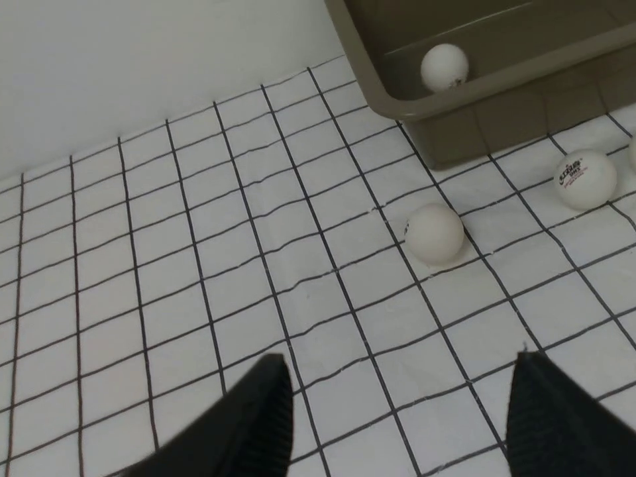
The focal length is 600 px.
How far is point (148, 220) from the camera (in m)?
0.488
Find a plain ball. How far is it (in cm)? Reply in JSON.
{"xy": [435, 227], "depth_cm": 38.9}
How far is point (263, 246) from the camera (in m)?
0.449
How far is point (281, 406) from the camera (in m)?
0.106
